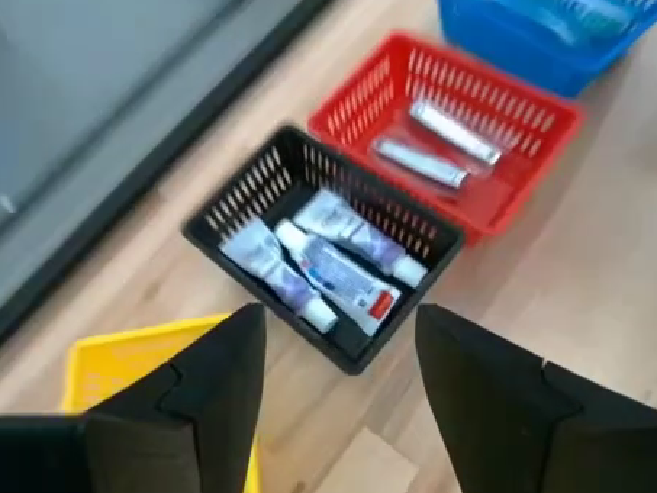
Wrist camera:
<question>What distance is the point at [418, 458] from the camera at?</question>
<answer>29.0 centimeters</answer>
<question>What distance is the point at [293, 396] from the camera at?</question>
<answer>31.2 centimeters</answer>
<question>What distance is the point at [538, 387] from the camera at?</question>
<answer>6.7 centimeters</answer>
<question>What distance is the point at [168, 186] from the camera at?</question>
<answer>39.2 centimeters</answer>
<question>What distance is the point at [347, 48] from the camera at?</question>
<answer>43.5 centimeters</answer>
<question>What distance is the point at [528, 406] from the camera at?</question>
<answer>6.4 centimeters</answer>
